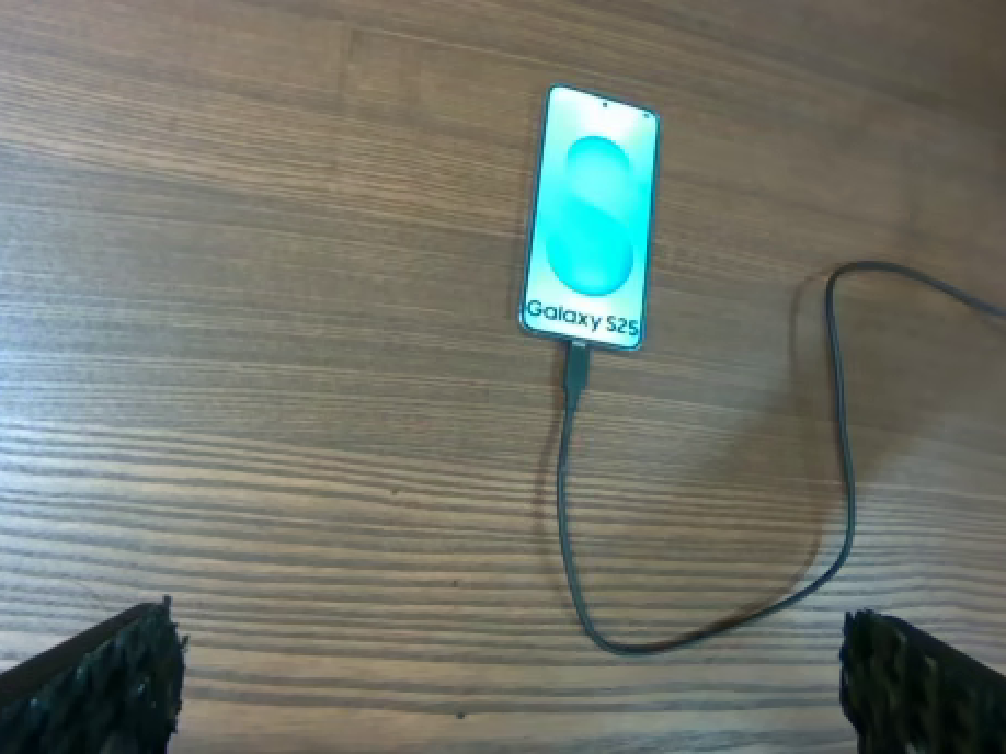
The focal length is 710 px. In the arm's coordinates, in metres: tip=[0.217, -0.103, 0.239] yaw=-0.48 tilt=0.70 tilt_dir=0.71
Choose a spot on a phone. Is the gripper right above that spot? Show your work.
Phone: pixel (595, 187)
Going straight down, the gripper lands at: (359, 563)
Gap right in the picture: about 0.116 m
Gap up in the picture: about 0.204 m
Picture right, in the arm's axes = (cos(yaw), sin(yaw)) = (cos(-0.48), sin(-0.48)) = (0.887, -0.462)
Picture up, in the arm's axes = (-sin(yaw), cos(yaw)) = (0.462, 0.887)
Move = gap right * picture right + gap up * picture up = 0.116 * (0.887, -0.462) + 0.204 * (0.462, 0.887) = (0.197, 0.127) m
Target = tip + move = (0.217, -0.103) + (0.197, 0.127) = (0.414, 0.024) m
Distance to move = sqrt(0.197^2 + 0.127^2) = 0.234 m
Lined up (within 0.02 m)? 0.234 >= 0.02, so no
